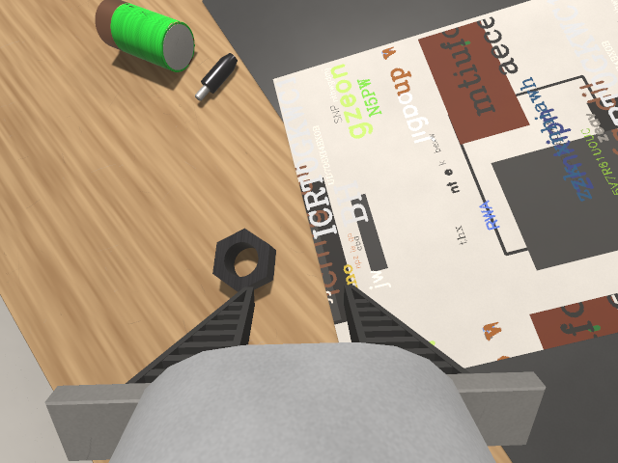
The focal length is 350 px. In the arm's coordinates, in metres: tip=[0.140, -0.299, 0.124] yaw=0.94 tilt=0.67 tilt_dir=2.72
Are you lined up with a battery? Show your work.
Battery: pixel (145, 34)
Where the gripper would land if it went straight down: (316, 302)
Offset right in the image: about -0.107 m
Offset up in the image: about 0.178 m
Image right, in the arm's axes = (cos(yaw), sin(yaw)) = (cos(0.94), sin(0.94)) = (0.590, 0.808)
Image up, in the arm's axes = (-sin(yaw), cos(yaw)) = (-0.808, 0.590)
Move = offset right * image right + offset up * image up = -0.107 * (0.590, 0.808) + 0.178 * (-0.808, 0.590) = (-0.207, 0.019) m
Goal = tip + move = (0.140, -0.299) + (-0.207, 0.019) = (-0.067, -0.280) m
Length of the move = sqrt((-0.207)^2 + 0.019^2) = 0.208 m
Lined up (within 0.02 m)? 0.208 >= 0.02, so no
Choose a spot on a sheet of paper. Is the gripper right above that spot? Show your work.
Sheet of paper: pixel (469, 177)
Where the gripper would land if it went straight down: (316, 302)
Offset right in the image: about 0.095 m
Offset up in the image: about 0.070 m
Image right, in the arm's axes = (cos(yaw), sin(yaw)) = (cos(0.94), sin(0.94)) = (0.590, 0.808)
Image up, in the arm's axes = (-sin(yaw), cos(yaw)) = (-0.808, 0.590)
Move = offset right * image right + offset up * image up = 0.095 * (0.590, 0.808) + 0.070 * (-0.808, 0.590) = (-0.001, 0.118) m
Goal = tip + move = (0.140, -0.299) + (-0.001, 0.118) = (0.139, -0.181) m
Length of the move = sqrt((-0.001)^2 + 0.118^2) = 0.118 m
Lined up (within 0.02 m)? 0.118 >= 0.02, so no
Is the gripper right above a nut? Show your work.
Nut: pixel (230, 255)
Where the gripper would land if it went straight down: (316, 302)
Offset right in the image: about -0.050 m
Offset up in the image: about 0.029 m
Image right, in the arm's axes = (cos(yaw), sin(yaw)) = (cos(0.94), sin(0.94)) = (0.590, 0.808)
Image up, in the arm's axes = (-sin(yaw), cos(yaw)) = (-0.808, 0.590)
Move = offset right * image right + offset up * image up = -0.050 * (0.590, 0.808) + 0.029 * (-0.808, 0.590) = (-0.053, -0.023) m
Goal = tip + move = (0.140, -0.299) + (-0.053, -0.023) = (0.087, -0.322) m
Length of the move = sqrt((-0.053)^2 + (-0.023)^2) = 0.058 m
Lined up (within 0.02 m)? 0.058 >= 0.02, so no
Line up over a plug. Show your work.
Plug: pixel (216, 75)
Where the gripper would land if it went straight down: (316, 302)
Offset right in the image: about -0.064 m
Offset up in the image: about 0.157 m
Image right, in the arm's axes = (cos(yaw), sin(yaw)) = (cos(0.94), sin(0.94)) = (0.590, 0.808)
Image up, in the arm's axes = (-sin(yaw), cos(yaw)) = (-0.808, 0.590)
Move = offset right * image right + offset up * image up = -0.064 * (0.590, 0.808) + 0.157 * (-0.808, 0.590) = (-0.165, 0.041) m
Goal = tip + move = (0.140, -0.299) + (-0.165, 0.041) = (-0.025, -0.258) m
Length of the move = sqrt((-0.165)^2 + 0.041^2) = 0.170 m
Lined up before the move (within 0.02 m)? 0.170 >= 0.02, so no
